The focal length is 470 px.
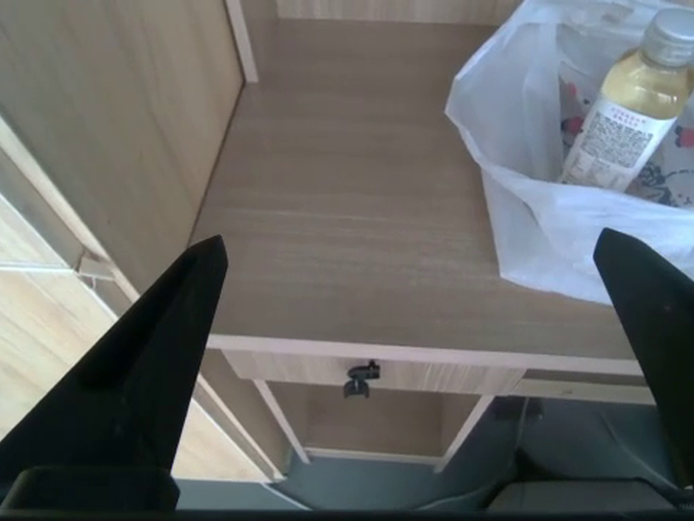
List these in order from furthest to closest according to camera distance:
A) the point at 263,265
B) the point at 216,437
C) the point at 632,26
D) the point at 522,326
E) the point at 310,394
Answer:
the point at 310,394, the point at 216,437, the point at 632,26, the point at 263,265, the point at 522,326

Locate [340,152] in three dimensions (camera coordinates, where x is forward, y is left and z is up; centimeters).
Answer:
(48.9, 0.7, 10.6)

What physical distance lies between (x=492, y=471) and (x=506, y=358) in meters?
0.68

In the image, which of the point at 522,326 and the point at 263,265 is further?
the point at 263,265

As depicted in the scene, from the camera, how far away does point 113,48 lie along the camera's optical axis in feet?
0.99

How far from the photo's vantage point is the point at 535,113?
47.4cm

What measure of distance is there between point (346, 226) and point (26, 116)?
0.828ft

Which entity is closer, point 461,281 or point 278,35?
point 461,281

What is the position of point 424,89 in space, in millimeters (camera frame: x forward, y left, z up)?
(544, -86, 190)

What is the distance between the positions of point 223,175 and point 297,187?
7.4cm

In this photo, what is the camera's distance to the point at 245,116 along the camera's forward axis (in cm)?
52.2

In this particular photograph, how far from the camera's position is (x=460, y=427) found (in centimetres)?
66.6

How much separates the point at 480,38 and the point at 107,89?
461mm

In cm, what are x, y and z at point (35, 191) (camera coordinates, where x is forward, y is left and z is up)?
(25.5, 16.0, 3.5)

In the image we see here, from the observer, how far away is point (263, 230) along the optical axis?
0.43 meters

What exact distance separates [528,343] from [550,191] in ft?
0.38

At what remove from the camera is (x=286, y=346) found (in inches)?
15.04

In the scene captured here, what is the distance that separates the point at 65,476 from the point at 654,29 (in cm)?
38.6

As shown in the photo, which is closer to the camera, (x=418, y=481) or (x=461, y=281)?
(x=461, y=281)

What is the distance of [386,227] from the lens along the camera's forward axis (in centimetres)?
43.2

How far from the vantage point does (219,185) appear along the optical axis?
466mm

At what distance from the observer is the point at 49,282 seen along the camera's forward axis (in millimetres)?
304

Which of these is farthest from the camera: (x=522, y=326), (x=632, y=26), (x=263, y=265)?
(x=632, y=26)
